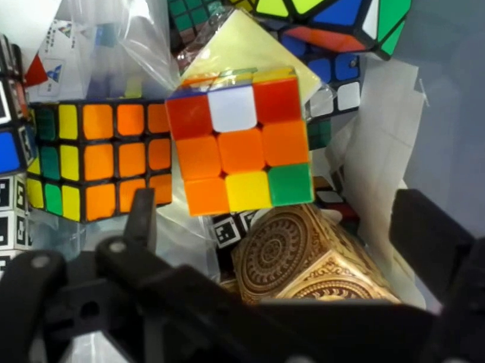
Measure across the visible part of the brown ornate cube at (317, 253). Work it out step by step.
Real size ≈ 7.6 cm
Edges: (232, 253), (366, 253)
Size in pixels = 366 - 232 = 134 px
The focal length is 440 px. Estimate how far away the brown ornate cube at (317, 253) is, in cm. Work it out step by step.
Depth = focal length · real size / size in pixels = 440 · 7.6 / 134 = 25.0 cm
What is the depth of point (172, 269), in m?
0.099
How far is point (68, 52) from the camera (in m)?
0.225
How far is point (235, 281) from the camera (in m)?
0.250
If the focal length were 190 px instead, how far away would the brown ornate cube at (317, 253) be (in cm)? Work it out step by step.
Depth = focal length · real size / size in pixels = 190 · 7.6 / 134 = 10.8 cm
